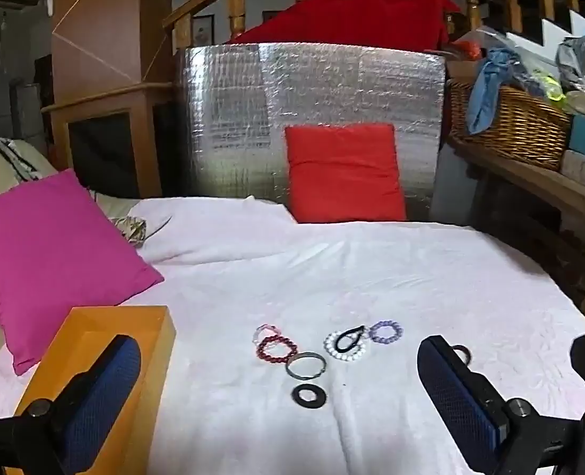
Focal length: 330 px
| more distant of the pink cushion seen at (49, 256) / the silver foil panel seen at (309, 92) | the silver foil panel |
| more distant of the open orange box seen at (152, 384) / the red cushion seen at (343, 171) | the red cushion |
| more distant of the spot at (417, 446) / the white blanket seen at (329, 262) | the white blanket seen at (329, 262) |
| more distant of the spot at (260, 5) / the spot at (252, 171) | the spot at (260, 5) |
